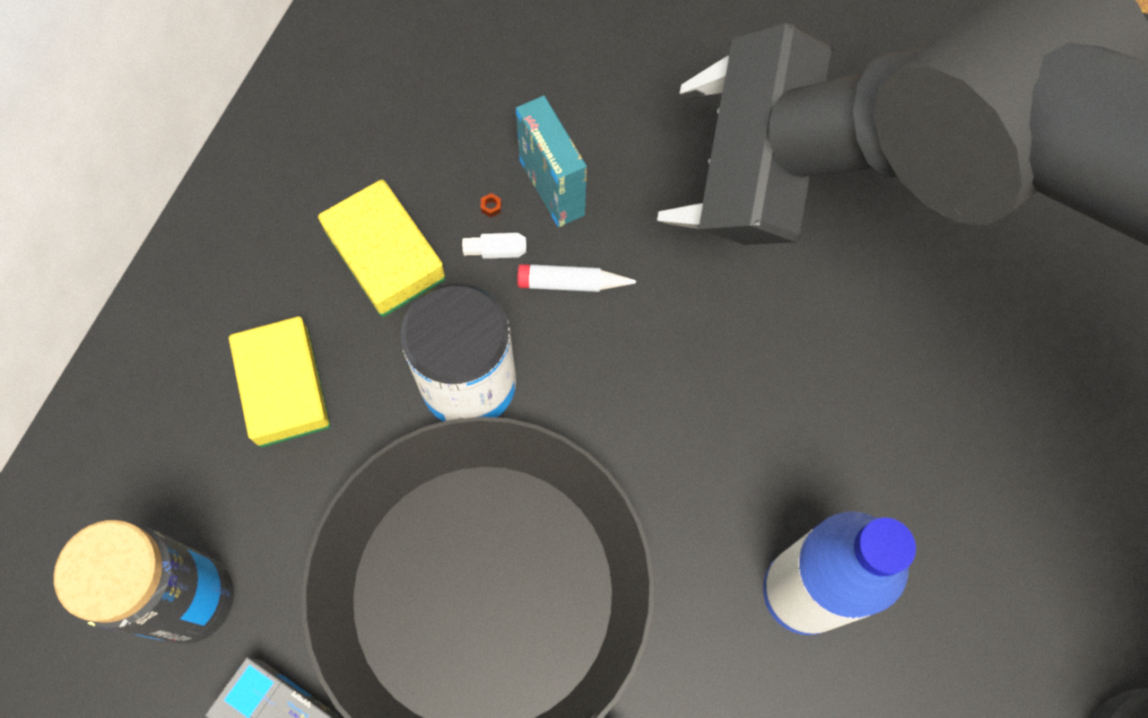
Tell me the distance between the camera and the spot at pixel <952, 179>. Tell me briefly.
That's 0.489 m.
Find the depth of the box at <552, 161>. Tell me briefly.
0.749 m from the camera.
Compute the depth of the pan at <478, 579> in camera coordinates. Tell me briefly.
The camera is 0.712 m from the pan at <478, 579>.
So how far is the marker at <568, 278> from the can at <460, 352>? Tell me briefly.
My estimate is 0.153 m.
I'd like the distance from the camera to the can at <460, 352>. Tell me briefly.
It's about 0.660 m away.
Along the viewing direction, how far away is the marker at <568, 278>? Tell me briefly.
0.781 m from the camera.
